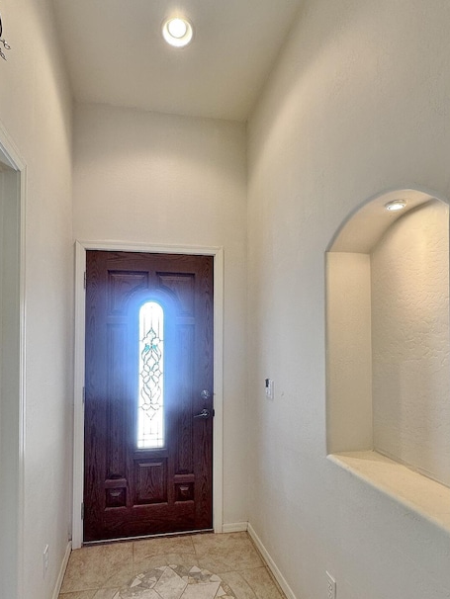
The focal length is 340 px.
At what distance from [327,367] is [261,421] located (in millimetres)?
958

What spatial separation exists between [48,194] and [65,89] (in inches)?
37.4

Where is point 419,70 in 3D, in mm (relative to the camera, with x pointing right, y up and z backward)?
(580, 681, -1148)

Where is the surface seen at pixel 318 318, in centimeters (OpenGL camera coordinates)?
(44, -10, -166)

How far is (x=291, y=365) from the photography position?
1.93 m

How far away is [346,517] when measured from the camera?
1355 millimetres

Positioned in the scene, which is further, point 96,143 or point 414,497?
point 96,143

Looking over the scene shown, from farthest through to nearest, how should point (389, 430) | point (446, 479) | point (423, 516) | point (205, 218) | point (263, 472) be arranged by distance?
point (205, 218), point (263, 472), point (389, 430), point (446, 479), point (423, 516)

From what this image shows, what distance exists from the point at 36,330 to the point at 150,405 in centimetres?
121

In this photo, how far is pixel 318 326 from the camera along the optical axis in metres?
1.66

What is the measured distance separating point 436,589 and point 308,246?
54.3 inches

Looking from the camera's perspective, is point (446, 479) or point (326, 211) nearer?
point (446, 479)

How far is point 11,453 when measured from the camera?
3.76 feet

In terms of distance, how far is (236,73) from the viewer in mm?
2371

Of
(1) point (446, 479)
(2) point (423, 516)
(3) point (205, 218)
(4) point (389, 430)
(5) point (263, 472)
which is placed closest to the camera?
(2) point (423, 516)

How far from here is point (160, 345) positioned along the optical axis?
8.18 ft

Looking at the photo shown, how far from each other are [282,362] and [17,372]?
1402 millimetres

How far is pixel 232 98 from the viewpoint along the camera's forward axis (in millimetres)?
2589

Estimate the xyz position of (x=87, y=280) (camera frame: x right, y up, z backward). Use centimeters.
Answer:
(-100, 13, -242)

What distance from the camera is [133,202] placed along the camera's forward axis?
2548 millimetres

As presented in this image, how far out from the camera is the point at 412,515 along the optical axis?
1.05m

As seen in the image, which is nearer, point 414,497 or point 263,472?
point 414,497

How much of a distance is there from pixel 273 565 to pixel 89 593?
1.08m
